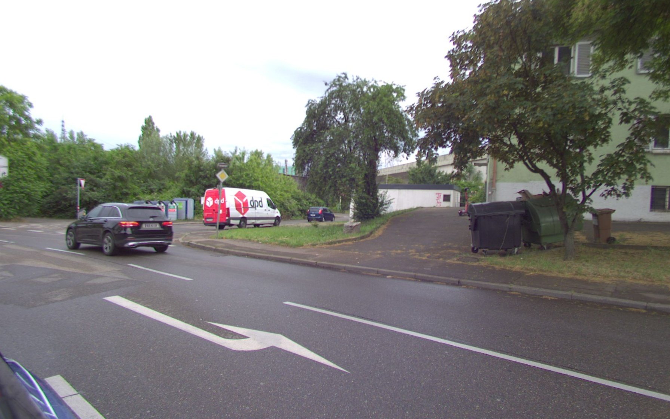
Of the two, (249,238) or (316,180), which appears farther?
(316,180)

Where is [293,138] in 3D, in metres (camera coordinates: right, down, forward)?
(-2.09, -3.46, 18.68)

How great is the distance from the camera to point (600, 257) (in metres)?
8.93

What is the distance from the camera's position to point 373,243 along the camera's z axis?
42.9 ft

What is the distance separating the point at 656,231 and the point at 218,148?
43.2 meters

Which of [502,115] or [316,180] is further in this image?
[316,180]

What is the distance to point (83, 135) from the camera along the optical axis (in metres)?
45.2

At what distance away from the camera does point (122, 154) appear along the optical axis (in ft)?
123

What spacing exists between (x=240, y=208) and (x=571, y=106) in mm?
19977

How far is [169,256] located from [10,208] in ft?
78.4

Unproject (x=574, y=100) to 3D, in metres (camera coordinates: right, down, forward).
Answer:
(4.23, -1.86, 6.56)

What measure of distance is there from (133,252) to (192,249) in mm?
3150

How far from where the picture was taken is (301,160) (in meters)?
17.7

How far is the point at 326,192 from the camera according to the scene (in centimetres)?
1795

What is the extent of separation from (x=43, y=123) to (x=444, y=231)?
34.5 m

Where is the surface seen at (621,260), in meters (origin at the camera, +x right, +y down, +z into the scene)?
(6.57, 1.14, 8.56)

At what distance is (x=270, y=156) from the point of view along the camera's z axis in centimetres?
6804

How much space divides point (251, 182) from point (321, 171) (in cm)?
2240

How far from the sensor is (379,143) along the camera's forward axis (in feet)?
53.1

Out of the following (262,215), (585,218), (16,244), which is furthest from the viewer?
(262,215)

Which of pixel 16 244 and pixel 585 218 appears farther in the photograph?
pixel 16 244

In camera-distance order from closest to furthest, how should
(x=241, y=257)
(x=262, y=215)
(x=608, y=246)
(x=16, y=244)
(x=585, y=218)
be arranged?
(x=585, y=218) < (x=608, y=246) < (x=241, y=257) < (x=16, y=244) < (x=262, y=215)

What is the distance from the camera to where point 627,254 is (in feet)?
29.8
